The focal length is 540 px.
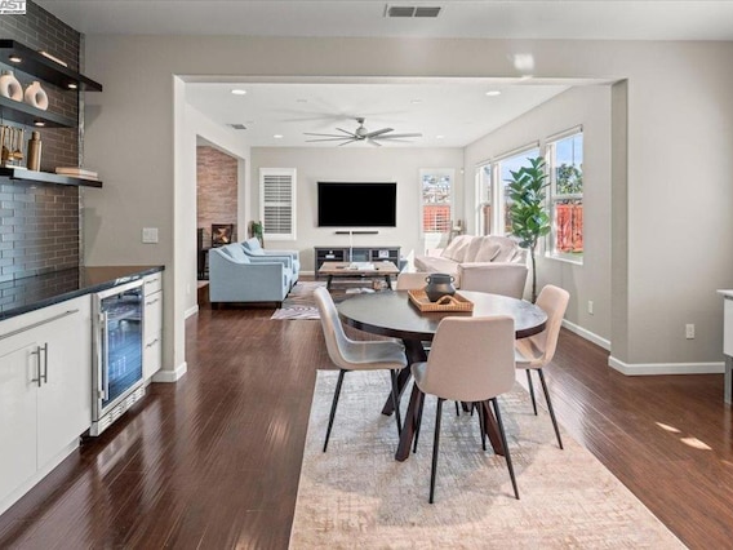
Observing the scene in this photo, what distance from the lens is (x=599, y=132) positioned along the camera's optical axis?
5335mm

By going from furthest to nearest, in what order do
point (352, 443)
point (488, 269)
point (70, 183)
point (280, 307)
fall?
1. point (280, 307)
2. point (488, 269)
3. point (70, 183)
4. point (352, 443)

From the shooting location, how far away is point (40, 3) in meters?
3.45

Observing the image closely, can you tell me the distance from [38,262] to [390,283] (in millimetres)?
5829

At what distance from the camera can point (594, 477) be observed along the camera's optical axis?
2.57 metres

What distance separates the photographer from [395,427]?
3.20 meters

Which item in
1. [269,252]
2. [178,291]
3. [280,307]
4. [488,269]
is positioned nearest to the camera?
[178,291]

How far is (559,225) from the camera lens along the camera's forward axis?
21.3ft

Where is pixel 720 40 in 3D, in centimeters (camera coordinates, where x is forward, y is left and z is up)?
(427, -278, 184)

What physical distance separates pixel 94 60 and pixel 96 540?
3450 mm

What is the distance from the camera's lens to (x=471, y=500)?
236cm

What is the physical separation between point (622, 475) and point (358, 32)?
11.0 feet

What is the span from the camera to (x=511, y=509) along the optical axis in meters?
2.28

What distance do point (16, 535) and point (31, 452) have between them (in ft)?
1.13

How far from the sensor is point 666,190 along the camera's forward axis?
4.32 m

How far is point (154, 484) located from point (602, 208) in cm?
465

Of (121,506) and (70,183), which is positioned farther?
(70,183)

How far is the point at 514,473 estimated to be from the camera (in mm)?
2543

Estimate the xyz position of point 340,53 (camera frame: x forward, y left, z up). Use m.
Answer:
(4.09, 0.20, 1.69)

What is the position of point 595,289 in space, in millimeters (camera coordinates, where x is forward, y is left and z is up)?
(5476, -2314, -150)

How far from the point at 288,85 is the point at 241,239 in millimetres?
4847

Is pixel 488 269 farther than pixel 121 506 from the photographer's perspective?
Yes

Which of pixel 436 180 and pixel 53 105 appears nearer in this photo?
pixel 53 105
